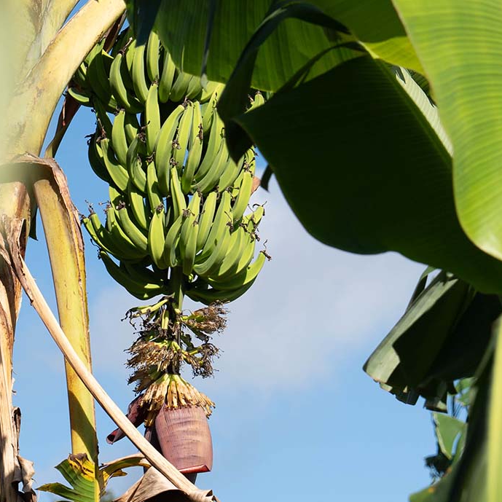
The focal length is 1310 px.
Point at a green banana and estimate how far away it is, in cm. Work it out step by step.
Position in the image: (192, 149)
Opposite edges: (186, 193), (198, 104)
Size in pixels = sqrt((198 - 186)**2 + (193 - 104)**2) = 90 px
True size ~ 16.5 cm
Depth = focal length * true size / size in pixels = 1310 * 16.5 / 90 = 240.2 cm
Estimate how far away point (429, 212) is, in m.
1.48
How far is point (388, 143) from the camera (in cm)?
148.8
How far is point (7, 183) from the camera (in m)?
2.07
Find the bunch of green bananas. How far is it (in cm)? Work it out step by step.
Position in the image: (166, 178)
Opposite edges: (119, 36), (210, 302)
Size in pixels = sqrt((210 - 119)**2 + (302 - 36)**2) = 281 px
True size ~ 51.9 cm
Depth = focal length * true size / size in pixels = 1310 * 51.9 / 281 = 242.0 cm
